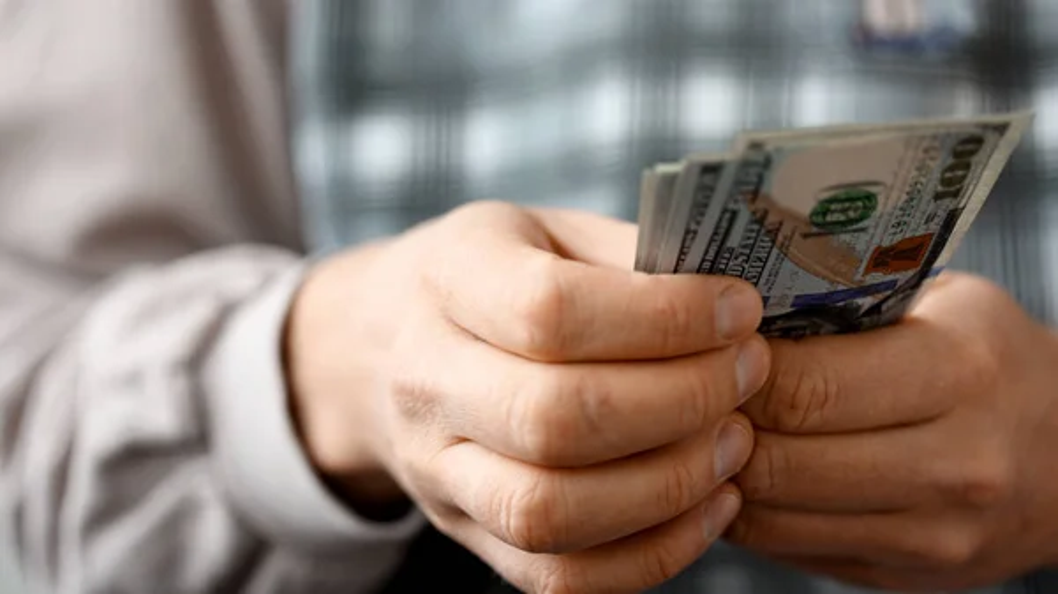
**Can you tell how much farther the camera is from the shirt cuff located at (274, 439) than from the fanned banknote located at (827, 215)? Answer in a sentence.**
Along the optical axis, the shirt cuff located at (274, 439) is offset behind the fanned banknote located at (827, 215) by 0.105 meters.

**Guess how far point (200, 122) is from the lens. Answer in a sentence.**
The distance between the camera and point (200, 122) comes out to 0.576 meters.

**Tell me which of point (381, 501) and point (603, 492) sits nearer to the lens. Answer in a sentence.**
Of the two, point (381, 501) and point (603, 492), the one nearest the camera is point (603, 492).

